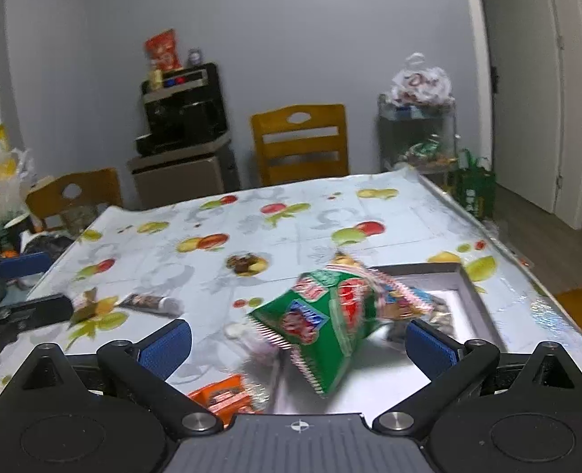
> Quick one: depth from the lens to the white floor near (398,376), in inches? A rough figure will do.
11 inches
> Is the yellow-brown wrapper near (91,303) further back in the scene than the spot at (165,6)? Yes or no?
No
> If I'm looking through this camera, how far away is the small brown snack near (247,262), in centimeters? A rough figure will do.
51 centimeters
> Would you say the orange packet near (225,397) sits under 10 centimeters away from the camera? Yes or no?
No
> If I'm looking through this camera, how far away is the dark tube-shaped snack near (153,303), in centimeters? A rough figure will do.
42 centimeters
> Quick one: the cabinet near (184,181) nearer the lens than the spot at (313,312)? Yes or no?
No
